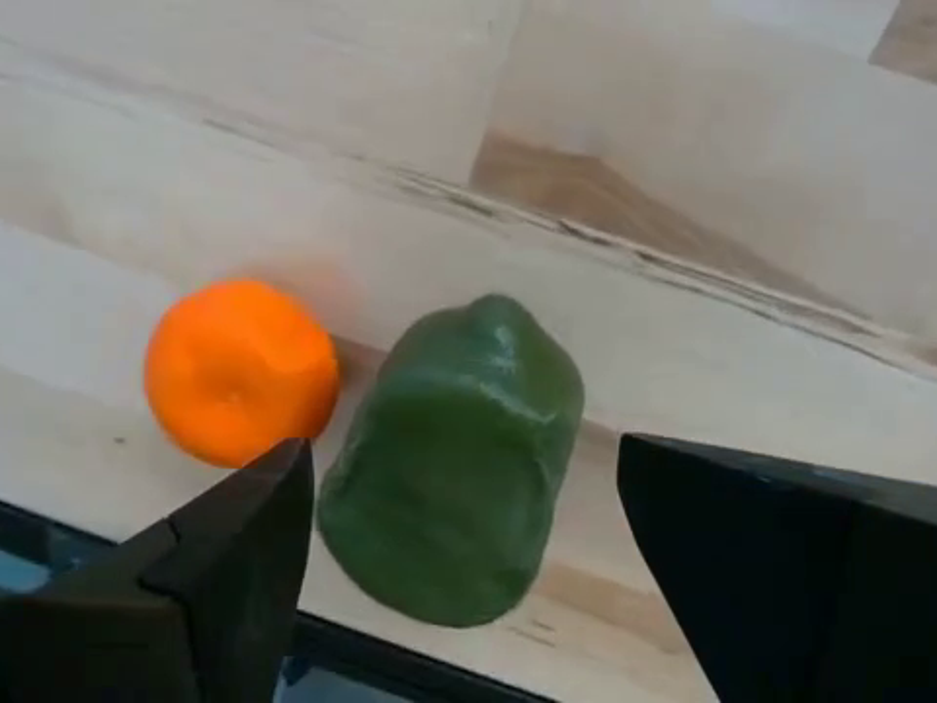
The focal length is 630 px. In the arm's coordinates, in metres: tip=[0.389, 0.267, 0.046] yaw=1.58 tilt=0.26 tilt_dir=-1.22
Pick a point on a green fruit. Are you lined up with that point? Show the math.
Green fruit: pixel (440, 491)
Going straight down, the gripper lands at: (476, 448)
Offset right in the picture ≈ -0.006 m
Offset up in the picture ≈ -0.010 m
Picture right, in the arm's axes = (cos(yaw), sin(yaw)) = (cos(1.58), sin(1.58)) = (-0.009, 1.000)
Picture up, in the arm's axes = (-sin(yaw), cos(yaw)) = (-1.000, -0.009)
Move = offset right * picture right + offset up * picture up = -0.006 * (-0.009, 1.000) + (-0.010) * (-1.000, -0.009) = (0.010, -0.006) m
New position = tip + move = (0.389, 0.267) + (0.010, -0.006) = (0.399, 0.261) m
Length of the move = sqrt(0.010^2 + (-0.006)^2) = 0.012 m
Lined up (within 0.02 m)? 0.012 < 0.02, so yes
